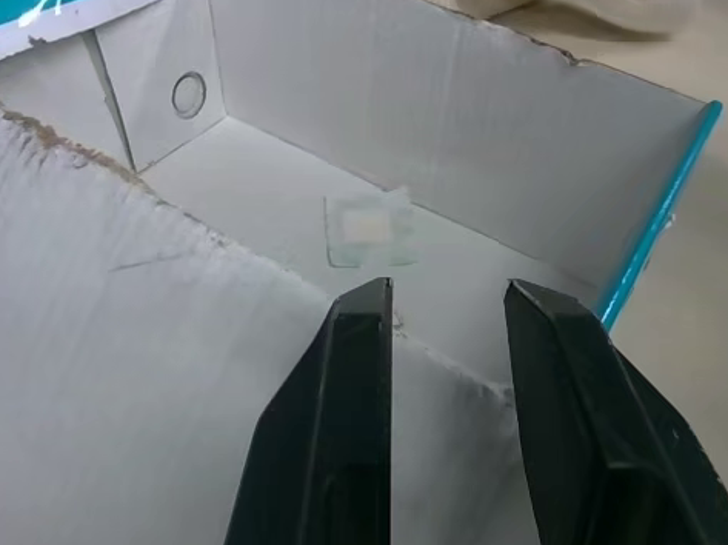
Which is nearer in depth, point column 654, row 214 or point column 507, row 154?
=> Point column 654, row 214.
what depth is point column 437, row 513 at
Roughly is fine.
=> 4in.
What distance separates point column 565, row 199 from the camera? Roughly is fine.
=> 9in.
